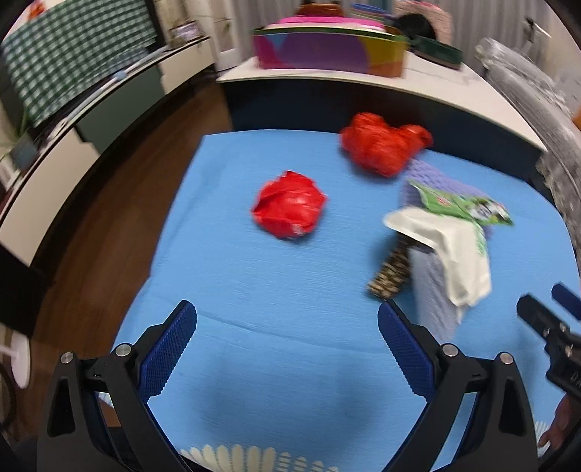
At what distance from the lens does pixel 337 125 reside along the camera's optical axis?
330 millimetres

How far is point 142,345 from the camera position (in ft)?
0.218

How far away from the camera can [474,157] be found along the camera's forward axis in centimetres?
27.4

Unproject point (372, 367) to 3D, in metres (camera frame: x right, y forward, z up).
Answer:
(0.072, 0.170, -0.115)

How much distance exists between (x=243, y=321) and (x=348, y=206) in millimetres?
171

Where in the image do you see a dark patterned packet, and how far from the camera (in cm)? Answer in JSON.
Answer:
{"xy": [389, 270], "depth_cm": 20.3}

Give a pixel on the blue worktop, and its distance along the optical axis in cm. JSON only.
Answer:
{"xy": [273, 278], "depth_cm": 22.5}

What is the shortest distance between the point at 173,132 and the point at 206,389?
4.186 ft

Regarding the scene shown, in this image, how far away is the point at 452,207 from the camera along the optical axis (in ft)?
0.614

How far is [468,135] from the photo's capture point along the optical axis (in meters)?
0.251

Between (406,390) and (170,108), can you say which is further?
(170,108)

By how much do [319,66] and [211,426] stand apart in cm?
46.8

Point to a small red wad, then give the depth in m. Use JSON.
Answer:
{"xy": [288, 208], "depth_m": 0.238}

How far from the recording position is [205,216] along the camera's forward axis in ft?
0.905

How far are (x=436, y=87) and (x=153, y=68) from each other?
131.5 centimetres

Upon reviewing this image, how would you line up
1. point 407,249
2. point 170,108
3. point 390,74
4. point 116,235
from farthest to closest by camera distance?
point 170,108
point 116,235
point 390,74
point 407,249

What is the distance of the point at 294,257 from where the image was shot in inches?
9.29

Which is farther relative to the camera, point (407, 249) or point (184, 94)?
point (184, 94)

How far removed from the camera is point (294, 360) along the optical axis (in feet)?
0.593

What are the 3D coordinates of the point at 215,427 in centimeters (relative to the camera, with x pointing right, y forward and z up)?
(-6.7, 14.6, -17.2)

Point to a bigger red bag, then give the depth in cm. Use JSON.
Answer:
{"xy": [382, 146], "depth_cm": 24.6}
